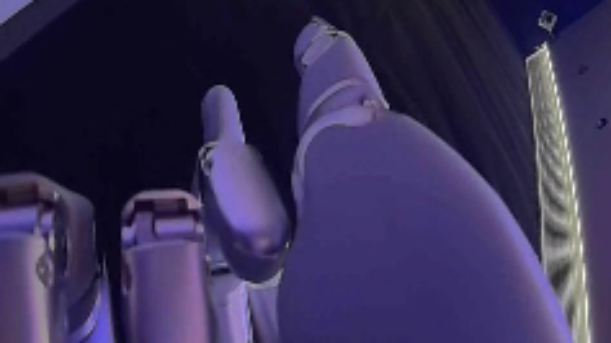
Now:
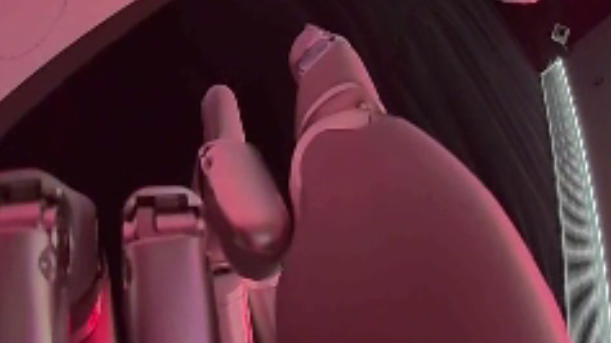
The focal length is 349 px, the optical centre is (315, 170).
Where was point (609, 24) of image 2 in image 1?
[597, 15]
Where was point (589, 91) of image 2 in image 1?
[573, 79]
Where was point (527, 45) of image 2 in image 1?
[513, 28]
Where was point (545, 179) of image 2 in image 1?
[526, 164]
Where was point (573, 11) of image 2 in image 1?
out of view
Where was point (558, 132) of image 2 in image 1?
[541, 117]
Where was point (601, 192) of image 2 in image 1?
[582, 180]
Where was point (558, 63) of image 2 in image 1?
[543, 49]
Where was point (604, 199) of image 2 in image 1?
[584, 188]
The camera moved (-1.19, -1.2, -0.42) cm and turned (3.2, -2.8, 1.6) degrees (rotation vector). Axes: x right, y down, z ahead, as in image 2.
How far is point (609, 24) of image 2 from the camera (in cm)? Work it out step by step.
Match in image 1: (597, 15)
Lens distortion: too large to triangulate
Estimated depth ~ 206.9 cm
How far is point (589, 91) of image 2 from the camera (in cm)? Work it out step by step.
Match in image 1: (573, 79)
Lens distortion: too large to triangulate
Estimated depth ~ 197.1 cm
